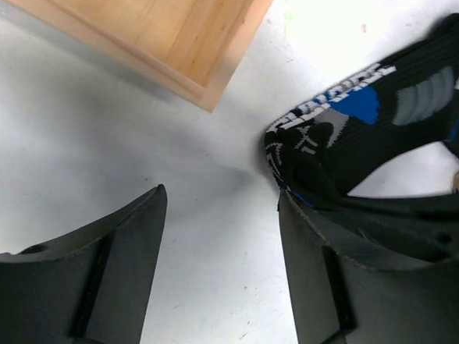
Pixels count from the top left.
how far left-right is the sock relative to the hand
In cm, please.
=> Right 14 centimeters.
Distance the end effector must still advance to come level with the sock, in cm?
=> 10 centimeters.
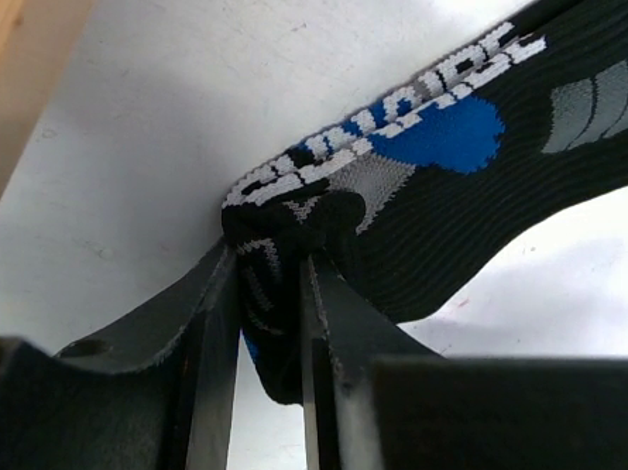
how far left-right is the sock at 572,115 relative to the hand
In cm, please.
=> Right 10 centimeters.
Distance the end effector must still advance to come level with the sock at 572,115, in cm?
=> 5 centimeters.
